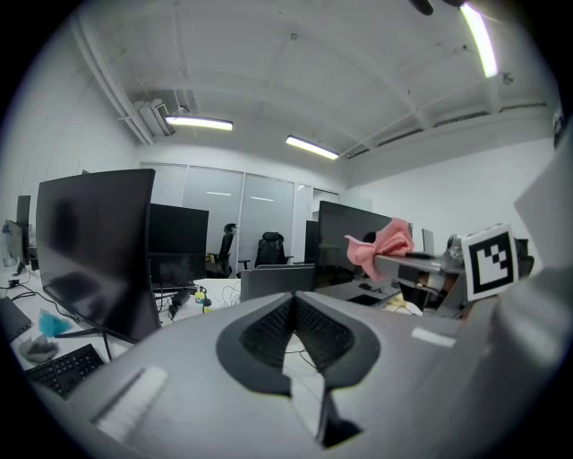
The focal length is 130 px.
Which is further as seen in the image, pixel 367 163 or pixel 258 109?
pixel 367 163

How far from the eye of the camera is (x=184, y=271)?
54.8 cm

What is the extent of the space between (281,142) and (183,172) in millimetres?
2256

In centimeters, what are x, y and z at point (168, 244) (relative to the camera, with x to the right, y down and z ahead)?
(-55.5, 7.5, 49.8)

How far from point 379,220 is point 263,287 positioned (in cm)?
45.0

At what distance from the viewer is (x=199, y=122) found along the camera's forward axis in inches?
61.30

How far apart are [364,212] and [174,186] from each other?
3.034m

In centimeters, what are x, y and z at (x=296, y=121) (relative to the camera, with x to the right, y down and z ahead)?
(16.7, -236.4, 252.8)

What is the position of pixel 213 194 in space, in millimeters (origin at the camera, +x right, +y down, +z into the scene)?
(-1453, -637, 2353)

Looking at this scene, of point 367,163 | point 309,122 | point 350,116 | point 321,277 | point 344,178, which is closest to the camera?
point 321,277

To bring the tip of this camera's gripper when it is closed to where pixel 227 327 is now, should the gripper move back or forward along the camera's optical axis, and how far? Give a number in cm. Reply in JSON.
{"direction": "back", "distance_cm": 4.7}

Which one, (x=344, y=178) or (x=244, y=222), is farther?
(x=344, y=178)

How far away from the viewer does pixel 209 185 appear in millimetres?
2328

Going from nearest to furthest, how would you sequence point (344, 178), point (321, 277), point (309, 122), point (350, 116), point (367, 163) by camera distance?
point (321, 277), point (350, 116), point (309, 122), point (367, 163), point (344, 178)

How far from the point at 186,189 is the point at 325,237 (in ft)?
9.296

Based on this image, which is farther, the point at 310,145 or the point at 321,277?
the point at 310,145

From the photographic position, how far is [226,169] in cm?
244.1

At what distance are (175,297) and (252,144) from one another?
10.080 feet

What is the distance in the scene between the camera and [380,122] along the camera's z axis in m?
2.114

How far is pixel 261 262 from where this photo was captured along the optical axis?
2265 mm

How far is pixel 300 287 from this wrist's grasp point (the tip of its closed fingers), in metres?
0.374

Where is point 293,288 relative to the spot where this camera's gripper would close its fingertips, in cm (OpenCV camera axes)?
(0.6, 15.3, 32.9)

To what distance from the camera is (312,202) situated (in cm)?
320.3

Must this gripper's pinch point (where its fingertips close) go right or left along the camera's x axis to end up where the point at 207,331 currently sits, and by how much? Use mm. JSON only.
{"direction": "left", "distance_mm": 55}

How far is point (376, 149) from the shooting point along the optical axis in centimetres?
274.4

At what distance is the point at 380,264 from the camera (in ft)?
0.582

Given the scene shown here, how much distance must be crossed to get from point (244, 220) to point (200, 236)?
2.036m
